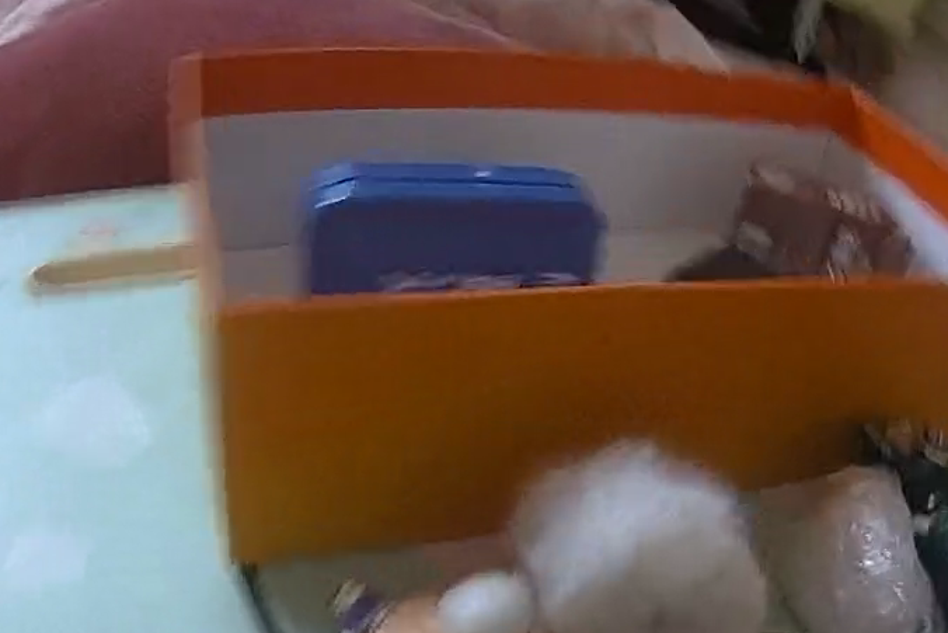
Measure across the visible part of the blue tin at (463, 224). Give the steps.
Physical size ≈ 6.6 cm
Edge pixels: (298, 230), (604, 219)
Apparent size = sqrt((604 - 298)^2 + (230 - 219)^2) = 306 px
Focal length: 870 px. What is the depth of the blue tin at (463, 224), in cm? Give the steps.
Distance = focal length * physical size / apparent size = 870 * 6.6 / 306 = 18.8 cm
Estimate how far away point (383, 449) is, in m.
0.162
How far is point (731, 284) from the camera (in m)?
0.156
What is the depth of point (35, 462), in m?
0.195
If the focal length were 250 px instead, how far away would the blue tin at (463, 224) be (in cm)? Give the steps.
Distance = focal length * physical size / apparent size = 250 * 6.6 / 306 = 5.4 cm
